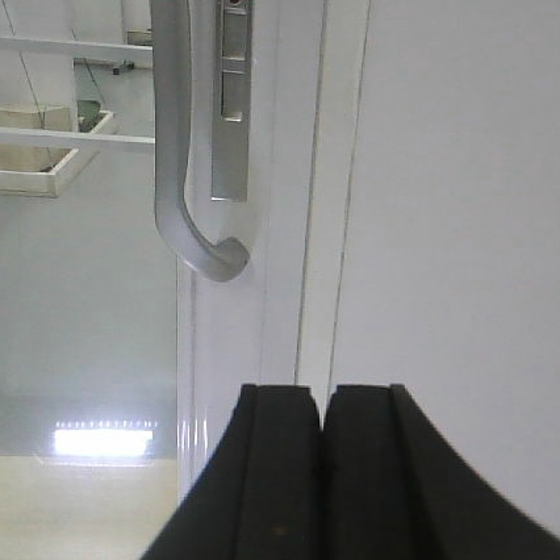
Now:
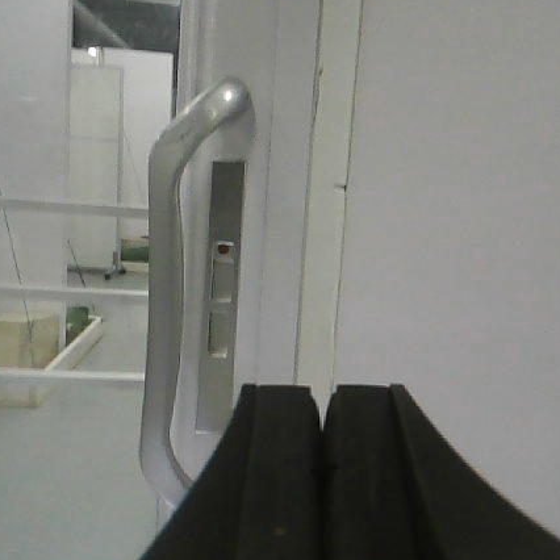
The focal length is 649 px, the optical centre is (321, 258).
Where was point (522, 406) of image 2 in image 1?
[549, 141]
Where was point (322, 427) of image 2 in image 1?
on the gripper
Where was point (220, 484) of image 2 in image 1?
on the gripper
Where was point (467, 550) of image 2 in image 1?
on the gripper
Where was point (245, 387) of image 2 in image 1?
on the gripper
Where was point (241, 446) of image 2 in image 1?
on the gripper
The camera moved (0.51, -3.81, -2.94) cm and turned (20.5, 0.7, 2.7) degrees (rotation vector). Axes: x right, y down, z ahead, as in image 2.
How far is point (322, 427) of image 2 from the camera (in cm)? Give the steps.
Match in image 1: it moves with the camera, so can't triangulate
Depth by eye ~ 10.3 cm
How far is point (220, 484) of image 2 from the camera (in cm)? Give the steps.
Match in image 1: it moves with the camera, so can't triangulate
Depth by eye ~ 8.8 cm
